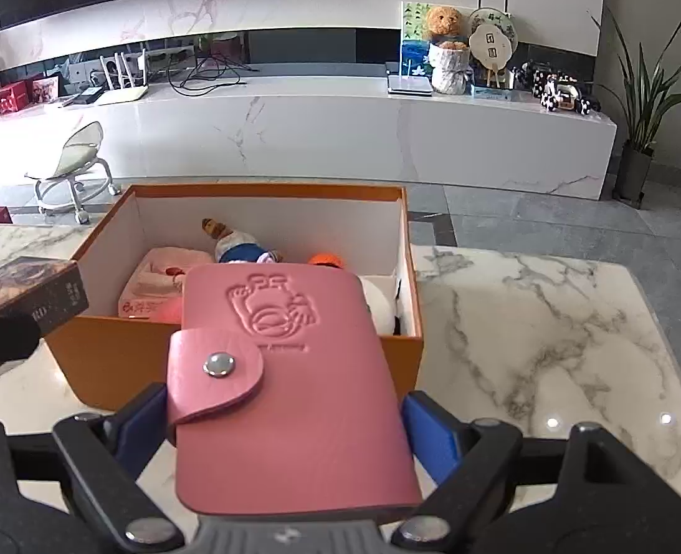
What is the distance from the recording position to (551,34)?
1423mm

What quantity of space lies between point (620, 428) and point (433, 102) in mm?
1250

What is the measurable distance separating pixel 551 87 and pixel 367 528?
5.568ft

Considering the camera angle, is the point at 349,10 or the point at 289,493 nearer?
the point at 289,493

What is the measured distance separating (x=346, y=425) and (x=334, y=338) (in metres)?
0.028

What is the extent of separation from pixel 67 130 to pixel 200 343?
179.3 centimetres

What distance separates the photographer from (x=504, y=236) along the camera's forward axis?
4.404 ft

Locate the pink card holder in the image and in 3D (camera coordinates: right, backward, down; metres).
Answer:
[291, 382], at (-0.013, -0.123, 0.028)

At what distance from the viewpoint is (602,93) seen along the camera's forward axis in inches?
60.08

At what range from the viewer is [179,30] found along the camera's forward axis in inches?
59.76

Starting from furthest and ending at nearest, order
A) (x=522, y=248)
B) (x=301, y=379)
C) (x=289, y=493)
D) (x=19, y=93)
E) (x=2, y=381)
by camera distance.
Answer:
(x=19, y=93) → (x=522, y=248) → (x=2, y=381) → (x=301, y=379) → (x=289, y=493)

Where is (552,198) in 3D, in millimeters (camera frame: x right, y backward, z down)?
(767, -1540, -281)

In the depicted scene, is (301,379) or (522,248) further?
(522,248)

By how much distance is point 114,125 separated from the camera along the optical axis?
1.499 meters

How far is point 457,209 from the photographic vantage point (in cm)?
145.1

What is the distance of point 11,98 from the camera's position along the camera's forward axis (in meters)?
1.559

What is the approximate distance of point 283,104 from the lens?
1.445 meters

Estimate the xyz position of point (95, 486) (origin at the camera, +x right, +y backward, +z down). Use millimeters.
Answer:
(-39, -62, 34)

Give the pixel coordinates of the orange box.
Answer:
[110,365]
